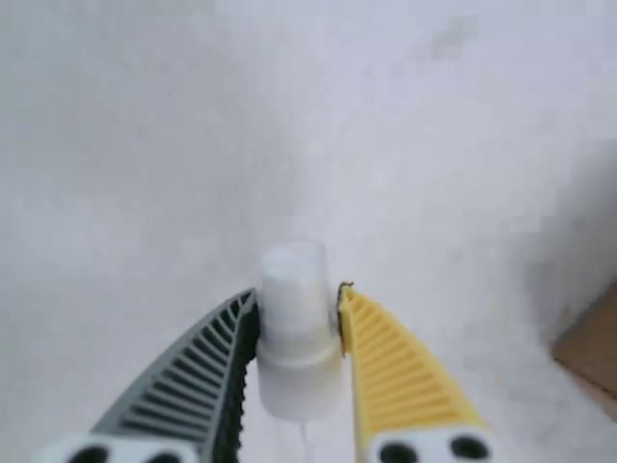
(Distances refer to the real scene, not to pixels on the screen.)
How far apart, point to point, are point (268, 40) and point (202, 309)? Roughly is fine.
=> 3 in
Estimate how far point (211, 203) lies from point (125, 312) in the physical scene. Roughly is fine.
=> 2 in
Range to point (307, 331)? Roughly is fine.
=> 5 in
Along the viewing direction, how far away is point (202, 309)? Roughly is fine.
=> 6 in
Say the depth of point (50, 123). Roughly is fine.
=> 5 in
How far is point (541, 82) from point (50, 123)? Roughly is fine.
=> 6 in
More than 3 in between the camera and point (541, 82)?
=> yes
